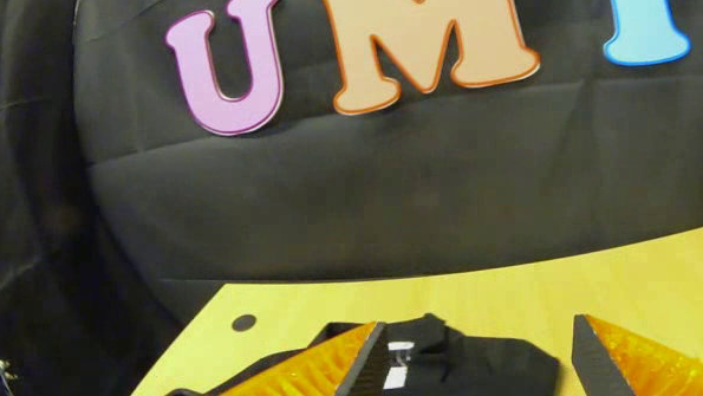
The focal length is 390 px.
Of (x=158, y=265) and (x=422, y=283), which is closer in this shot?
(x=422, y=283)

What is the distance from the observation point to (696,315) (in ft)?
1.100

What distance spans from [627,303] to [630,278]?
0.210 ft

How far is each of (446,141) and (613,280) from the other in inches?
14.92

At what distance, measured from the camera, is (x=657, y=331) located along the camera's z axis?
0.348 metres

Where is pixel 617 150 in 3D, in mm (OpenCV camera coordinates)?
(448, -96, 549)

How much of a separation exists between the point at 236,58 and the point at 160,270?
0.648 metres

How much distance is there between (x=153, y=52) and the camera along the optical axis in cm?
74.6

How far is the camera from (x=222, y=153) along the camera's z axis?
0.767m

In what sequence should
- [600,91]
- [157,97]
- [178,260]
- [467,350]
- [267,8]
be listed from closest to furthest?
1. [467,350]
2. [600,91]
3. [267,8]
4. [157,97]
5. [178,260]

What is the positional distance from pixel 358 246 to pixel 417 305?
20.2 cm

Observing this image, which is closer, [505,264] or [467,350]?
[467,350]

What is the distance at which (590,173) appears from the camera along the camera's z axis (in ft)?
1.896

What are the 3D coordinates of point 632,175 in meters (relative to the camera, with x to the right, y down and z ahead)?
(0.487, -0.047, 0.553)

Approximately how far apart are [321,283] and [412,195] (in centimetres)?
29.0

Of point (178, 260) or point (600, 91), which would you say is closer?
point (600, 91)

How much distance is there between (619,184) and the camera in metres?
0.567

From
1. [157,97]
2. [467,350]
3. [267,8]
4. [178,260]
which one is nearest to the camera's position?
[467,350]

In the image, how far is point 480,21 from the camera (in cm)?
54.7

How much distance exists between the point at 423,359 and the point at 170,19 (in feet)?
2.862

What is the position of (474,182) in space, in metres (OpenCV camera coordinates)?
(0.211, -0.031, 0.648)

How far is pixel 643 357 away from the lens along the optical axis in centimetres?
8.3

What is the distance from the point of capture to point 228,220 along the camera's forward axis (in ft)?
2.686
